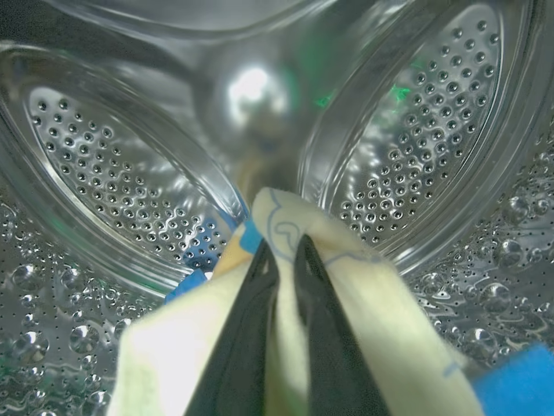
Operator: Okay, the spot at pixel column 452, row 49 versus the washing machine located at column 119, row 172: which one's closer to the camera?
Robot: The spot at pixel column 452, row 49 is the nearer one.
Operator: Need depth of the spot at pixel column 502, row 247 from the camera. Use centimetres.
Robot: Depth: 23.3 centimetres.
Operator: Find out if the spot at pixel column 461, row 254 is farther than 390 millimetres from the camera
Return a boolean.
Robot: false
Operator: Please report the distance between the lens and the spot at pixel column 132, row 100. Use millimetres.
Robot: About 247 millimetres from the camera.
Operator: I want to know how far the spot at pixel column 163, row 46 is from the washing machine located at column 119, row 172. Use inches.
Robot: My estimate is 5.1 inches.
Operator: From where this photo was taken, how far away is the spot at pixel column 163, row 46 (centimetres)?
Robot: I'd say 22.3 centimetres.
